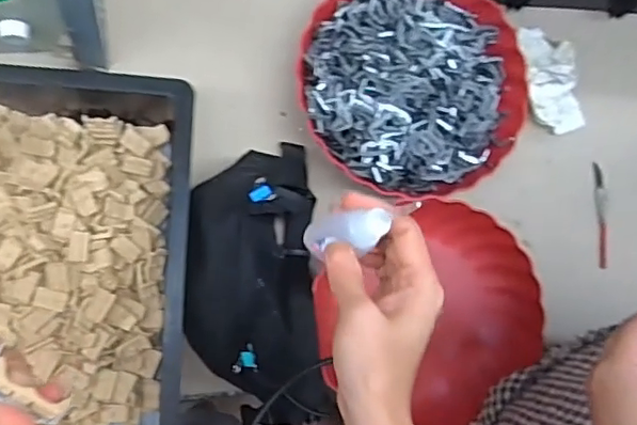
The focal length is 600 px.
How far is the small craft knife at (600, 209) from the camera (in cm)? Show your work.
Edges: (598, 163), (606, 269)
Physical size across the view ≈ 12.2 cm
Size in the image = √((606 − 598)² + (269 − 163)²) = 106 px
Depth = focal length × physical size / size in the image = 600 × 12.2 / 106 = 69.1 cm
